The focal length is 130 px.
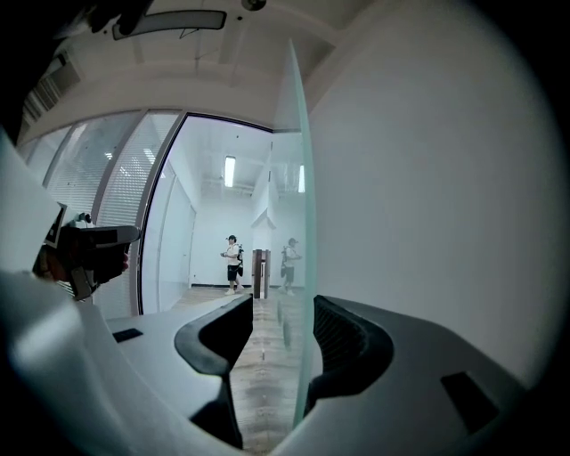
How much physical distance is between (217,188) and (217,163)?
1.193 meters

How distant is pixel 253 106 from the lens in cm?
113.9

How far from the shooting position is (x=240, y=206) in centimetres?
470.7

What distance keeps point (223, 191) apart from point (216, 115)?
384.0cm

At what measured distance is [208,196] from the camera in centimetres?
424.9

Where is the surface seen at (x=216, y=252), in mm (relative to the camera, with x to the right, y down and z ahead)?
(-2198, 772, 4160)

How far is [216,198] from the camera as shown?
4.370 m

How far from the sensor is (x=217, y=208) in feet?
14.248

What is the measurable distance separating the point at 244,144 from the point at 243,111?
2.061m

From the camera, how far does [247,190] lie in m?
4.659

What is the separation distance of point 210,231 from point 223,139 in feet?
9.280

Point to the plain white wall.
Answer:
[428,177]

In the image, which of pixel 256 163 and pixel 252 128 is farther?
pixel 256 163

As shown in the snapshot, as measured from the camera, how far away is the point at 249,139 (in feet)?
9.028

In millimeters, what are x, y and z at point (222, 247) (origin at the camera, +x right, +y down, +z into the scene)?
(-2043, 601, 4257)

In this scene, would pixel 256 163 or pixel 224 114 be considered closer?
pixel 224 114

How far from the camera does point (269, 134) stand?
1.233 m

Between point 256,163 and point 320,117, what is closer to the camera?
point 320,117
